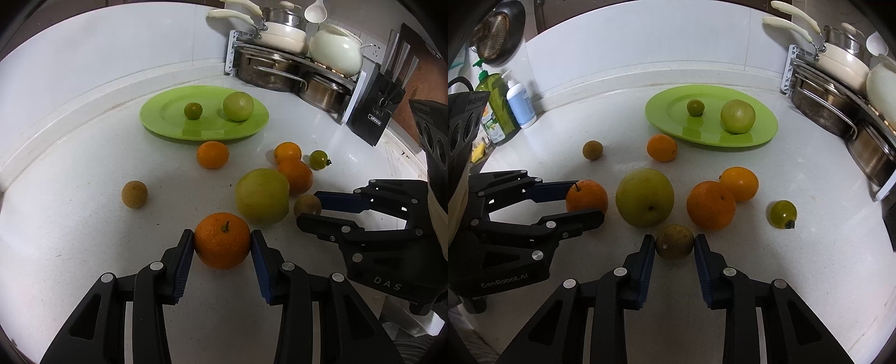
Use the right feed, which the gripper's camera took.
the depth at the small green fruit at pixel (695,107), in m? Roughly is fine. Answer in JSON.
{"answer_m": 0.24}
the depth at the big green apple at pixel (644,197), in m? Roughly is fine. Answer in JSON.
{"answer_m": 0.12}
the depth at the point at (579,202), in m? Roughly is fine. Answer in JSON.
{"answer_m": 0.12}
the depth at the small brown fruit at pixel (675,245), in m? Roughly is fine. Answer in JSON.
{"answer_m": 0.11}
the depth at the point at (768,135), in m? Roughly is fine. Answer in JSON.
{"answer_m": 0.21}
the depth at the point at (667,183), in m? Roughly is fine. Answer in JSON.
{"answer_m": 0.13}
